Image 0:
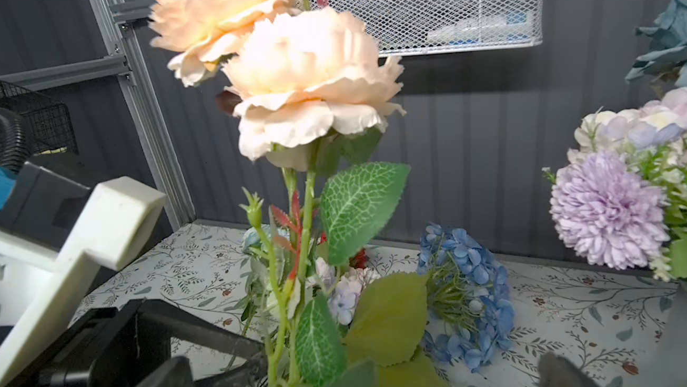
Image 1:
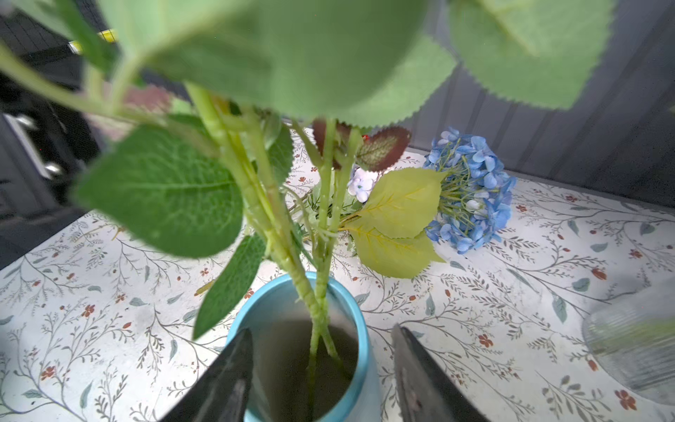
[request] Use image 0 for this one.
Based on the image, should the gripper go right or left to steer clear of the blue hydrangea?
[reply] left
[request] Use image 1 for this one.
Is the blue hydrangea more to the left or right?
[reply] right
